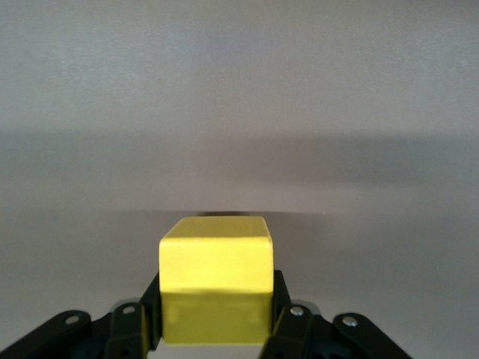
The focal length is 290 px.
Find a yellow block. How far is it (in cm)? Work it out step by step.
Pixel: (215, 258)
Edges: (159, 280), (272, 280)
Apparent span = 272 − 159 = 113 px
Actual span ≈ 5.1 cm
Depth = focal length × actual span / apparent span = 290 × 5.1 / 113 = 13.1 cm
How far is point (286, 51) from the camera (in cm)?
16.5
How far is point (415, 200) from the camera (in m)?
0.183
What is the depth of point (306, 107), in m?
0.172
